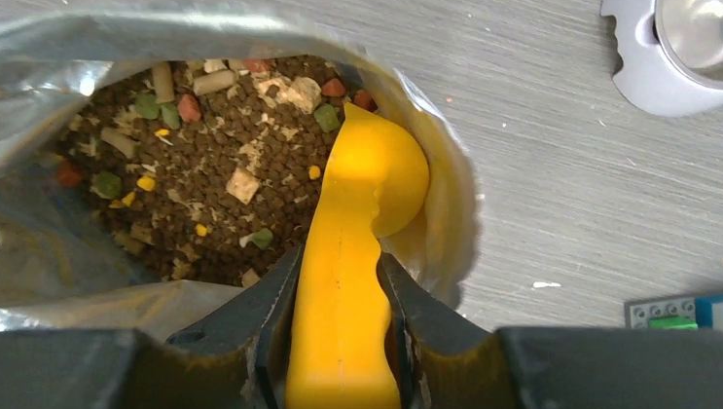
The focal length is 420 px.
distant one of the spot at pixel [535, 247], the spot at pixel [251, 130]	The spot at pixel [535, 247].
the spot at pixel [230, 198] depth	27 centimeters.
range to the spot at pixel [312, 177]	27 centimeters.
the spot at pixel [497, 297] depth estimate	43 centimeters.
